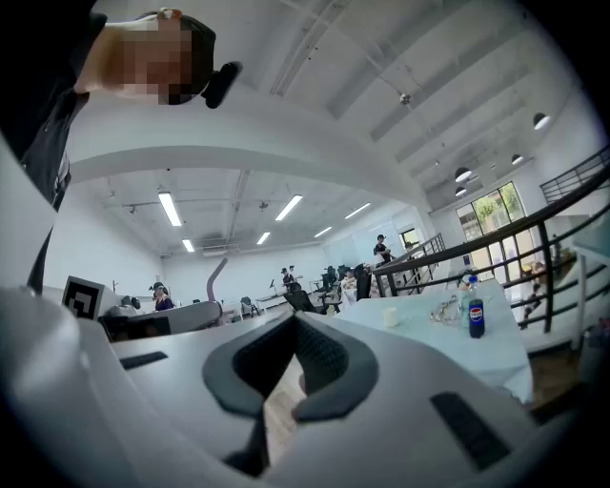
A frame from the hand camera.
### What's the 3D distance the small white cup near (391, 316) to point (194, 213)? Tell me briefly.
Straight line: 4.62 metres.

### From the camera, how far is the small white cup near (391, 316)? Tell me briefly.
Its depth is about 0.70 metres.

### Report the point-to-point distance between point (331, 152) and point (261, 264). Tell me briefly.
Roughly 5.54 metres in a straight line.

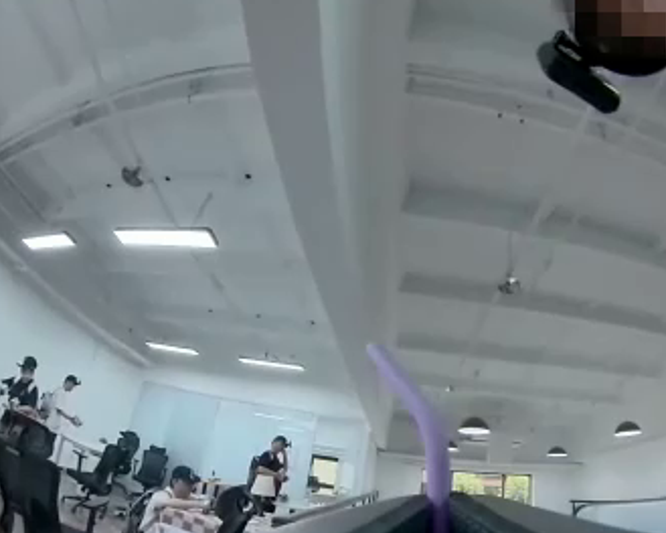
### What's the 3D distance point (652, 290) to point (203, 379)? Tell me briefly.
Straight line: 7.99 metres.

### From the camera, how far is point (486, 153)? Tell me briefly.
Its depth is about 2.37 metres.

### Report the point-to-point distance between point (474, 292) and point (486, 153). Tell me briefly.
Roughly 2.09 metres in a straight line.

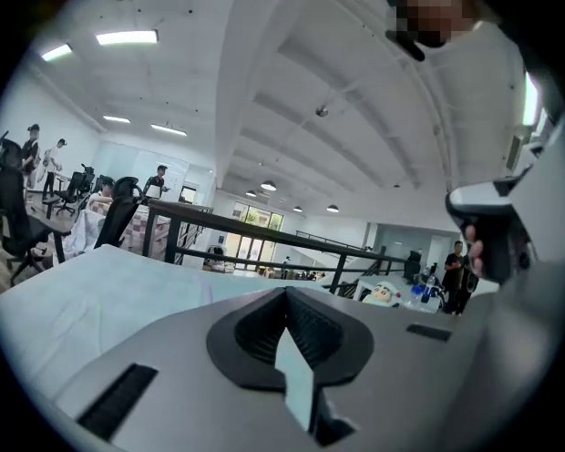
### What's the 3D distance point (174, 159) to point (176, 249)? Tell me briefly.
Straight line: 5.26 metres.

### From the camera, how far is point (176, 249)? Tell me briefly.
Its depth is about 0.70 metres.

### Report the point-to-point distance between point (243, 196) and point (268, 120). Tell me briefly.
Roughly 4.38 metres in a straight line.

